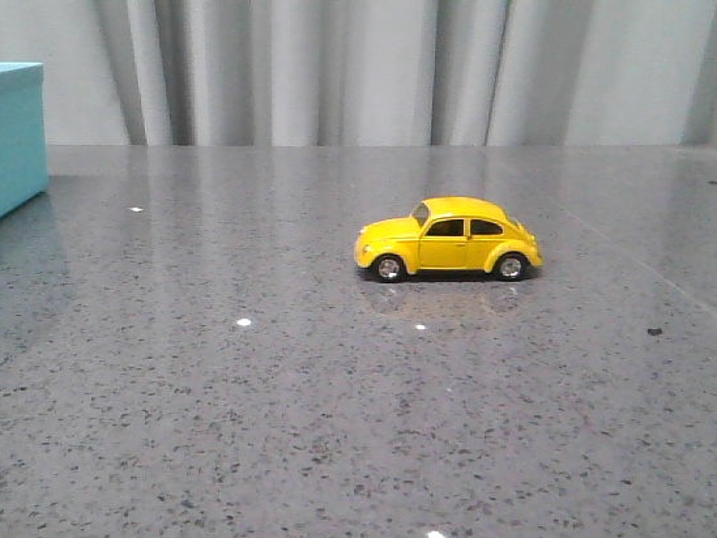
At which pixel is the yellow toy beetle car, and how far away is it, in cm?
(455, 231), 35.4 cm
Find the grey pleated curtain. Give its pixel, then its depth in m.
(119, 73), 0.789 m
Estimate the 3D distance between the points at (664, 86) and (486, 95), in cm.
20.9
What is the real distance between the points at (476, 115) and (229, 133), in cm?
29.2
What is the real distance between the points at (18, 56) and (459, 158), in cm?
51.3
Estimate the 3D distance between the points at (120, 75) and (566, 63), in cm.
53.8
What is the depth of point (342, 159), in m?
0.82
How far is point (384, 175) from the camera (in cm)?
76.7
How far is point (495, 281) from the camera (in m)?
0.36
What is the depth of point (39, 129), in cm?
51.7
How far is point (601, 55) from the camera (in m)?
0.77
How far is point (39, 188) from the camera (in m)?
0.53
